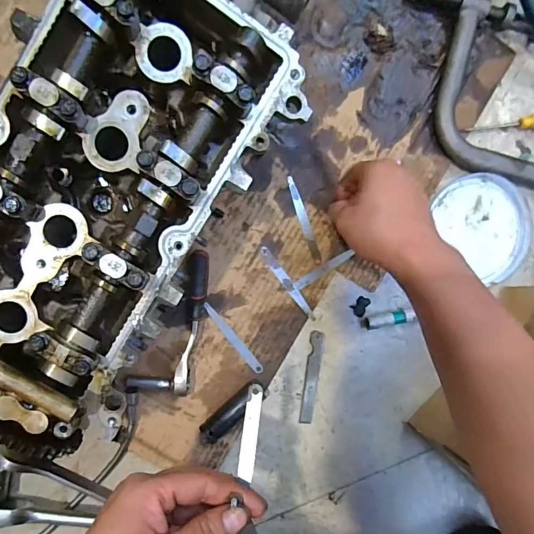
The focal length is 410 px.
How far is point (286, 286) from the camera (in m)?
0.447
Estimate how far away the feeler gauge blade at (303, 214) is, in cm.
44.2
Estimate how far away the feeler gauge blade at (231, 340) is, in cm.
44.9
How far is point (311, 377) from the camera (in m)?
0.462
